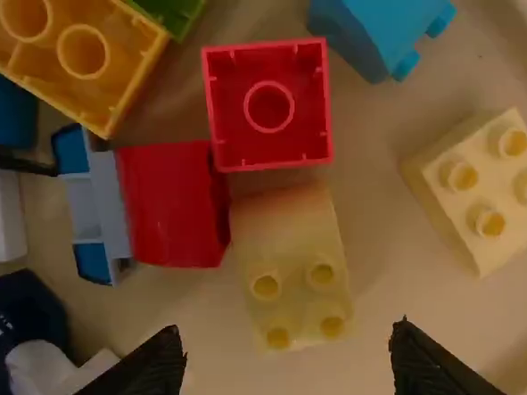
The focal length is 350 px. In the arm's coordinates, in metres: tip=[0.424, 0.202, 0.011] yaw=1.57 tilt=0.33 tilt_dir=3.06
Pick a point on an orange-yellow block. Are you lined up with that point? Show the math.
Orange-yellow block: at (84, 53)
Spot straight below the gripper: (287, 328)
Error right in the image ≈ -0.054 m
Error up in the image ≈ 0.078 m
Image right, in the arm's axes = (cos(yaw), sin(yaw)) = (cos(1.57), sin(1.57)) = (0.001, 1.000)
Image up, in the arm's axes = (-sin(yaw), cos(yaw)) = (-1.000, 0.001)
Move = error right · image right + error up · image up = -0.054 · (0.001, 1.000) + 0.078 · (-1.000, 0.001) = (-0.078, -0.054) m
New position = tip + move = (0.424, 0.202) + (-0.078, -0.054) = (0.346, 0.148) m
Distance to move = √((-0.078)² + (-0.054)²) = 0.095 m
Lined up (within 0.02 m)? 0.095 ≥ 0.02, so no
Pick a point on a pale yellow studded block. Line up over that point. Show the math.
Pale yellow studded block: at (484, 191)
Spot straight below the gripper: (287, 328)
Error right in the image ≈ 0.058 m
Error up in the image ≈ 0.041 m
Image right, in the arm's axes = (cos(yaw), sin(yaw)) = (cos(1.57), sin(1.57)) = (0.001, 1.000)
Image up, in the arm's axes = (-sin(yaw), cos(yaw)) = (-1.000, 0.001)
Move = error right · image right + error up · image up = 0.058 · (0.001, 1.000) + 0.041 · (-1.000, 0.001) = (-0.041, 0.058) m
New position = tip + move = (0.424, 0.202) + (-0.041, 0.058) = (0.383, 0.260) m
Distance to move = √((-0.041)² + 0.058²) = 0.071 m
Lined up to begin with (within 0.02 m)? 0.071 ≥ 0.02, so no
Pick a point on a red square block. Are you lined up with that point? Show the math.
Red square block: at (268, 106)
Spot straight below the gripper: (287, 328)
Error right in the image ≈ -0.005 m
Error up in the image ≈ 0.065 m
Image right, in the arm's axes = (cos(yaw), sin(yaw)) = (cos(1.57), sin(1.57)) = (0.001, 1.000)
Image up, in the arm's axes = (-sin(yaw), cos(yaw)) = (-1.000, 0.001)
Move = error right · image right + error up · image up = -0.005 · (0.001, 1.000) + 0.065 · (-1.000, 0.001) = (-0.065, -0.005) m
New position = tip + move = (0.424, 0.202) + (-0.065, -0.005) = (0.359, 0.197) m
Distance to move = √((-0.065)² + (-0.005)²) = 0.065 m
Lined up (within 0.02 m)? 0.065 ≥ 0.02, so no
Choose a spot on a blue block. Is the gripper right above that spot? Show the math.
Blue block: at (377, 30)
Spot straight below the gripper: (287, 328)
Error right in the image ≈ 0.023 m
Error up in the image ≈ 0.082 m
Image right, in the arm's axes = (cos(yaw), sin(yaw)) = (cos(1.57), sin(1.57)) = (0.001, 1.000)
Image up, in the arm's axes = (-sin(yaw), cos(yaw)) = (-1.000, 0.001)
Move = error right · image right + error up · image up = 0.023 · (0.001, 1.000) + 0.082 · (-1.000, 0.001) = (-0.082, 0.023) m
New position = tip + move = (0.424, 0.202) + (-0.082, 0.023) = (0.342, 0.225) m
Distance to move = √((-0.082)² + 0.023²) = 0.085 m
Lined up (within 0.02 m)? 0.085 ≥ 0.02, so no
